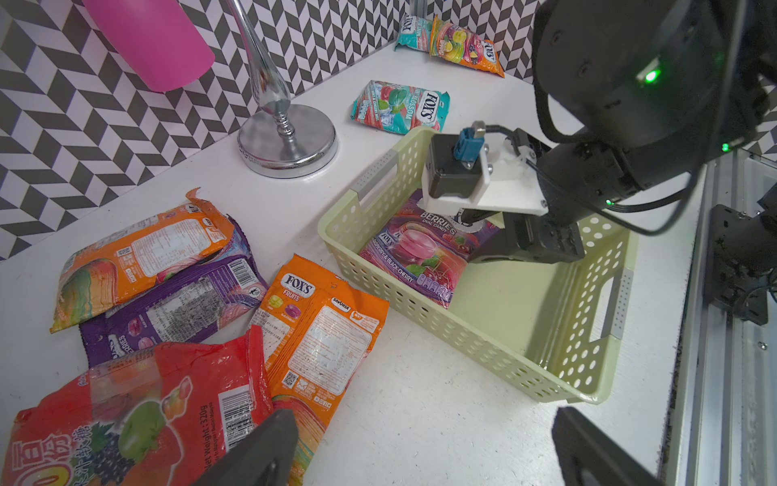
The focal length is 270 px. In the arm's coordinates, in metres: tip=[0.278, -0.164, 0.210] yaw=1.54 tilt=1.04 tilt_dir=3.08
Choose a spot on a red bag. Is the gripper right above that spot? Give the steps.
Red bag: at (152, 416)
Where the gripper would land: (400, 434)
Offset right in the image ≈ -0.192 m
Offset up in the image ≈ 0.009 m
Image right, in the arm's axes = (cos(yaw), sin(yaw)) = (cos(1.54), sin(1.54)) = (0.031, 1.000)
Image up, in the arm's axes = (-sin(yaw), cos(yaw)) = (-1.000, 0.031)
Move = offset right × image right + offset up × image up = -0.192 × (0.031, 1.000) + 0.009 × (-1.000, 0.031) = (-0.015, -0.192) m
Goal = tip + move = (0.278, -0.164) + (-0.015, -0.192) = (0.263, -0.356) m
Length of the move = √((-0.015)² + (-0.192)²) = 0.193 m
Lined up (within 0.02 m)? 0.193 ≥ 0.02, so no
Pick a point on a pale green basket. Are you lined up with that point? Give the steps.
Pale green basket: at (516, 321)
Where the gripper would land: (400, 434)
Offset right in the image ≈ 0.131 m
Offset up in the image ≈ 0.104 m
Image right, in the arm's axes = (cos(yaw), sin(yaw)) = (cos(1.54), sin(1.54)) = (0.031, 1.000)
Image up, in the arm's axes = (-sin(yaw), cos(yaw)) = (-1.000, 0.031)
Move = offset right × image right + offset up × image up = 0.131 × (0.031, 1.000) + 0.104 × (-1.000, 0.031) = (-0.100, 0.134) m
Goal = tip + move = (0.278, -0.164) + (-0.100, 0.134) = (0.178, -0.030) m
Length of the move = √((-0.100)² + 0.134²) = 0.167 m
Lined up (within 0.02 m)? 0.167 ≥ 0.02, so no
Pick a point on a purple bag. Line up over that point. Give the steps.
Purple bag: at (217, 289)
Where the gripper would land: (400, 434)
Offset right in the image ≈ -0.200 m
Offset up in the image ≈ 0.122 m
Image right, in the arm's axes = (cos(yaw), sin(yaw)) = (cos(1.54), sin(1.54)) = (0.031, 1.000)
Image up, in the arm's axes = (-sin(yaw), cos(yaw)) = (-1.000, 0.031)
Move = offset right × image right + offset up × image up = -0.200 × (0.031, 1.000) + 0.122 × (-1.000, 0.031) = (-0.128, -0.196) m
Goal = tip + move = (0.278, -0.164) + (-0.128, -0.196) = (0.150, -0.360) m
Length of the move = √((-0.128)² + (-0.196)²) = 0.234 m
Lined up to begin with (within 0.02 m)? 0.234 ≥ 0.02, so no
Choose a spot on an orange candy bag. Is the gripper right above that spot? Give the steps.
Orange candy bag: at (322, 321)
Where the gripper would land: (400, 434)
Offset right in the image ≈ -0.082 m
Offset up in the image ≈ 0.091 m
Image right, in the arm's axes = (cos(yaw), sin(yaw)) = (cos(1.54), sin(1.54)) = (0.031, 1.000)
Image up, in the arm's axes = (-sin(yaw), cos(yaw)) = (-1.000, 0.031)
Move = offset right × image right + offset up × image up = -0.082 × (0.031, 1.000) + 0.091 × (-1.000, 0.031) = (-0.094, -0.079) m
Goal = tip + move = (0.278, -0.164) + (-0.094, -0.079) = (0.184, -0.243) m
Length of the move = √((-0.094)² + (-0.079)²) = 0.123 m
Lined up (within 0.02 m)? 0.123 ≥ 0.02, so no
